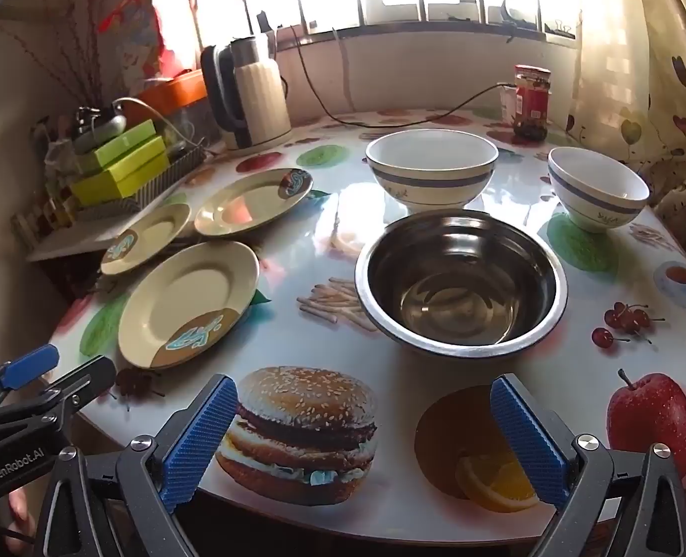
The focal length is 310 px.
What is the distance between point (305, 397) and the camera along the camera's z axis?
0.168 meters

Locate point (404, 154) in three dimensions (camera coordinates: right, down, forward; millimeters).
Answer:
(56, -116, 266)

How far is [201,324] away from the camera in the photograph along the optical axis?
0.223 meters

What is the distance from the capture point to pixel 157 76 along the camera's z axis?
511mm

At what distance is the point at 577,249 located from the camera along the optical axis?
0.700 feet

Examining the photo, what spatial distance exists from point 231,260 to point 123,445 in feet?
0.610

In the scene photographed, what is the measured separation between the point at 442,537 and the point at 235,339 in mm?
182

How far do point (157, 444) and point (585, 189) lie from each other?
0.985ft

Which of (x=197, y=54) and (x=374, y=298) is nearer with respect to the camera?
(x=374, y=298)

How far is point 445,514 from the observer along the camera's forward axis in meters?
0.105

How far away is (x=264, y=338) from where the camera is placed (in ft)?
0.677

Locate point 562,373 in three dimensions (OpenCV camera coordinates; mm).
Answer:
(130, 56, 142)

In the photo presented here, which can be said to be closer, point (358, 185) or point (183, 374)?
point (183, 374)

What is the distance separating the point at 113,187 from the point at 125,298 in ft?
1.104

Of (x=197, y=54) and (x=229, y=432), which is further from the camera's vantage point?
(x=197, y=54)

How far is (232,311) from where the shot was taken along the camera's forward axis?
0.706ft

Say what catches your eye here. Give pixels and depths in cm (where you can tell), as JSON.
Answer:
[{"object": "large white blue-banded bowl", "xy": [431, 168]}, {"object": "red jar", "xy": [532, 101], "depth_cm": 37.4}, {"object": "curtain", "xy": [661, 74]}, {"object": "steel bowl", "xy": [461, 280], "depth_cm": 20.5}]

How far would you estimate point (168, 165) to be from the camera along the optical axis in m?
0.559
